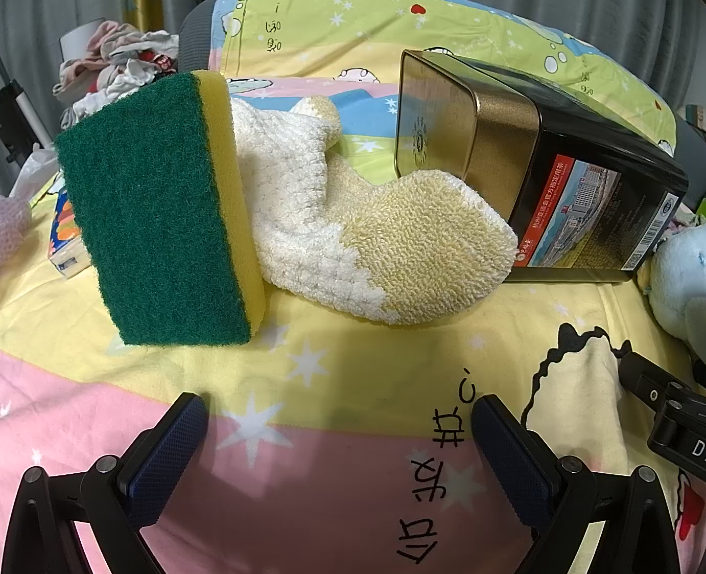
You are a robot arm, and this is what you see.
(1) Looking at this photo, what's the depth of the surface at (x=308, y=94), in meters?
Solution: 0.325 meters
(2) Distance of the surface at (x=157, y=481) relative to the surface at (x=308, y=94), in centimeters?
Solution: 38.7 centimeters
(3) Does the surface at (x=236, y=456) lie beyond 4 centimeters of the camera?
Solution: Yes
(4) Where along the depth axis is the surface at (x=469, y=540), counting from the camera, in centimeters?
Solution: 7.2 centimeters
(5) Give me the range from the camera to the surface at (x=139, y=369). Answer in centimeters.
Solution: 10.1 centimeters
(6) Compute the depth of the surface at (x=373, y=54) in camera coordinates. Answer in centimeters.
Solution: 40.6 centimeters
